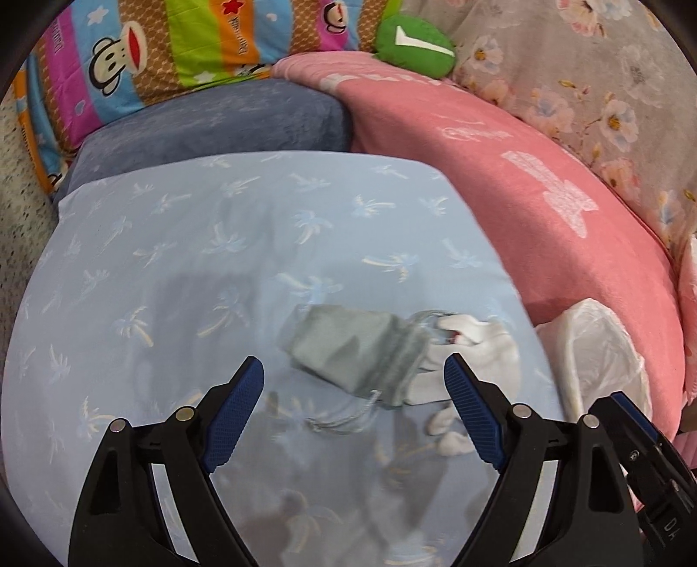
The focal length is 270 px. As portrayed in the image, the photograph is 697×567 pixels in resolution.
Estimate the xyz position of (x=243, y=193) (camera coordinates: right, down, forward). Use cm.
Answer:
(-13.1, -10.7, 28.4)

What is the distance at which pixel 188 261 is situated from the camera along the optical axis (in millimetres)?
220

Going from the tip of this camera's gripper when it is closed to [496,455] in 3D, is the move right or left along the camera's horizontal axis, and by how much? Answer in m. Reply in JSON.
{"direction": "right", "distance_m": 0.042}

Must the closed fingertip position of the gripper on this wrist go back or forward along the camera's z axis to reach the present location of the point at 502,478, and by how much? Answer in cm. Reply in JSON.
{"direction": "back", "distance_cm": 8.5}

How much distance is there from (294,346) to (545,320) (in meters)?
0.40

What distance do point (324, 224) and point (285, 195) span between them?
2.63 inches

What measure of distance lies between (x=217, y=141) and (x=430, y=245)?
18.27 inches

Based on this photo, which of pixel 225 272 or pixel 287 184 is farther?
pixel 287 184

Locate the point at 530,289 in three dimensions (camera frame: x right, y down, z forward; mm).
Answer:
(288, 7, 370)

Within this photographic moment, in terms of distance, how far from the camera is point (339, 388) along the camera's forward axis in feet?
0.59

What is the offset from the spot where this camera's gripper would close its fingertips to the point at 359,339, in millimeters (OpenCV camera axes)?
(4, 5, 62)

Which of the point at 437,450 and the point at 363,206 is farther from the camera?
the point at 363,206

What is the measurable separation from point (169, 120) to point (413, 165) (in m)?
0.58

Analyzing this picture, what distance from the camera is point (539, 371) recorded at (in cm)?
21.1

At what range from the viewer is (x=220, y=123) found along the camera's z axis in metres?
0.44

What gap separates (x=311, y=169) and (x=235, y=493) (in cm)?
36.0

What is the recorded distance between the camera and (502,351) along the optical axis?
19.5 cm

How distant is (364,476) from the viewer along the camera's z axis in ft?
0.48

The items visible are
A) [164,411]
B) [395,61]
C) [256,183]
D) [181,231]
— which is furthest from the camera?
[395,61]

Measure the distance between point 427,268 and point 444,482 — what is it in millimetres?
198

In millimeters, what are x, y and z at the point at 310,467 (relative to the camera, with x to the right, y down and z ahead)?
(-29, 120, 145)

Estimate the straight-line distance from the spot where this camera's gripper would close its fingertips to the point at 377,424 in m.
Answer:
0.07

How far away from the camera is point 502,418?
66 millimetres

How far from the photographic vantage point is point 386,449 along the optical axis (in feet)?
0.52

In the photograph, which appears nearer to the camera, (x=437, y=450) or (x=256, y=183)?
(x=437, y=450)

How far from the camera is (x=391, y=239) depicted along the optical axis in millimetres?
278

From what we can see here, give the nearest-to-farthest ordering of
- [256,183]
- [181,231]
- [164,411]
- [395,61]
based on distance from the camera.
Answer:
[164,411]
[181,231]
[256,183]
[395,61]
